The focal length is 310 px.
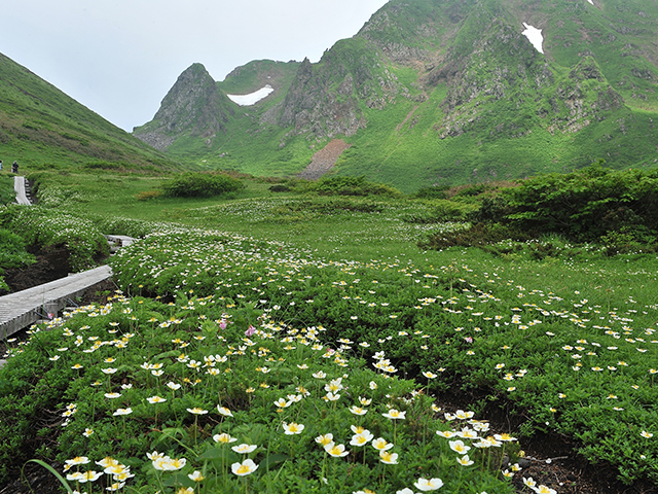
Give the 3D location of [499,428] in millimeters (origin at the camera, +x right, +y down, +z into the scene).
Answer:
(1989, 2121, 3645)

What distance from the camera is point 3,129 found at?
64.4 meters

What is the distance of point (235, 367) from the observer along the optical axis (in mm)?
3326

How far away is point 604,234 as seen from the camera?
12.8 m

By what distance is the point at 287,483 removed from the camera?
6.40ft

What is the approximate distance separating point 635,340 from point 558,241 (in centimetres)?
944

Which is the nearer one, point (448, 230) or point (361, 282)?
point (361, 282)

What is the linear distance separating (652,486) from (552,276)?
712cm

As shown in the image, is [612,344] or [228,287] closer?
[612,344]

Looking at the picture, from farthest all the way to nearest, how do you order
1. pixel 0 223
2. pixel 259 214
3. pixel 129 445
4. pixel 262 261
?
1. pixel 259 214
2. pixel 0 223
3. pixel 262 261
4. pixel 129 445

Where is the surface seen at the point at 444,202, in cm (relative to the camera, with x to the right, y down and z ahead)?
(1064, -411, 2867)

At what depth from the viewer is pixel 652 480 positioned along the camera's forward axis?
271 centimetres

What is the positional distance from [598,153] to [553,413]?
10235 cm

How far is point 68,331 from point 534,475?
5.34 meters

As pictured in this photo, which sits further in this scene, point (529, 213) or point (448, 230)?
point (448, 230)

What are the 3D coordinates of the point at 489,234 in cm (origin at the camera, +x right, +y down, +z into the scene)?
(733, -59, 1420)

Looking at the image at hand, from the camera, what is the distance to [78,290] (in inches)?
279

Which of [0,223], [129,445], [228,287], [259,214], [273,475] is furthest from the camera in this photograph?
[259,214]

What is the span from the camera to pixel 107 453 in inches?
93.2

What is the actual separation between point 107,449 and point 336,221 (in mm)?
21992

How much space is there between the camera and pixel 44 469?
9.07 ft

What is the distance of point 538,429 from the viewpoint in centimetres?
349

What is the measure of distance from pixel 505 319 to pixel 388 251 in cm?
799
